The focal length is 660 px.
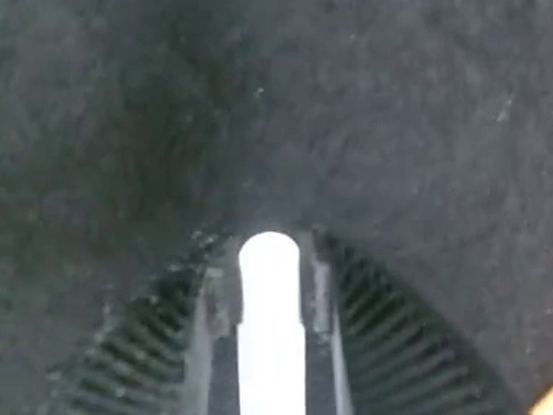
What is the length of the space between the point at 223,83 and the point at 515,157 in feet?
0.177

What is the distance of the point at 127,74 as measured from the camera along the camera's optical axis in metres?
0.113

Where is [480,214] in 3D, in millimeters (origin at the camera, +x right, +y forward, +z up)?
(38, 122, -1)

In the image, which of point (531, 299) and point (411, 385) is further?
point (531, 299)

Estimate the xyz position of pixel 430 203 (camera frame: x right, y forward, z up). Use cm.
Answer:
(2.8, 12.1, 0.1)

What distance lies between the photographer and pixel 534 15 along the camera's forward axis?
10.7cm

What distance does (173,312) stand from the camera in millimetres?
108

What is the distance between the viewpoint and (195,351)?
102 mm

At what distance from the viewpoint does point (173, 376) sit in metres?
0.096

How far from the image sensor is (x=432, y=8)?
0.107 meters

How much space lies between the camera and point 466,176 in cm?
11.9

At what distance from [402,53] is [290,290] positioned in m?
0.047

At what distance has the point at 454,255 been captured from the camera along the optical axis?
0.411ft

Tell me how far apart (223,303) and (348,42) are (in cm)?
5.0

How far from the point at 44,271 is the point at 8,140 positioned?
0.026 metres

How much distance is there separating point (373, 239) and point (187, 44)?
0.049 meters

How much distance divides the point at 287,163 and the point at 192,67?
0.024 m

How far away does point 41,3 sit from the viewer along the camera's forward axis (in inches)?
4.28

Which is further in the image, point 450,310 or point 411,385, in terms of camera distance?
point 450,310

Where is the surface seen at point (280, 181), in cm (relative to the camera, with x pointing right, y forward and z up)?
(0.1, 12.0, 0.5)
